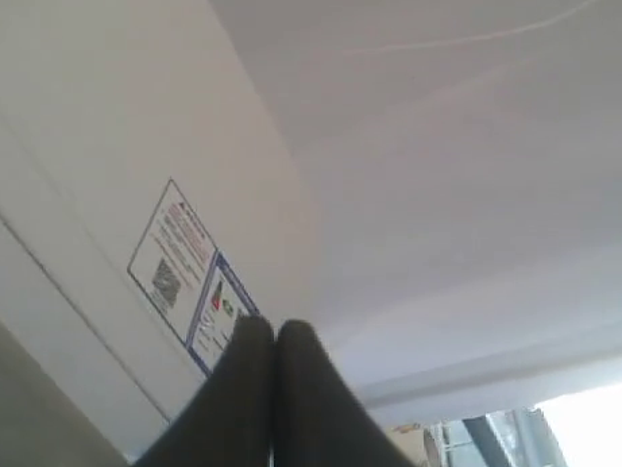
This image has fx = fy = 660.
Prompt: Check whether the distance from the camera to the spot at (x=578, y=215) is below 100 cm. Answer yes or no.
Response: yes

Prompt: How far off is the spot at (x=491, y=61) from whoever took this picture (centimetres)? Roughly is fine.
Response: 58 cm, roughly.

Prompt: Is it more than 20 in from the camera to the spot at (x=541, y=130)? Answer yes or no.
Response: yes

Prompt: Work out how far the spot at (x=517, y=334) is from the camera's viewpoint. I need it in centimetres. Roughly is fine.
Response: Somewhere near 77 cm.

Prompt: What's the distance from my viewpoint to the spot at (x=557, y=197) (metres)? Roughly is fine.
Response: Somewhere near 0.66 m.

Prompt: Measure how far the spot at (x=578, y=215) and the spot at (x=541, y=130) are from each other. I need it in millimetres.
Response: The distance is about 105 mm.

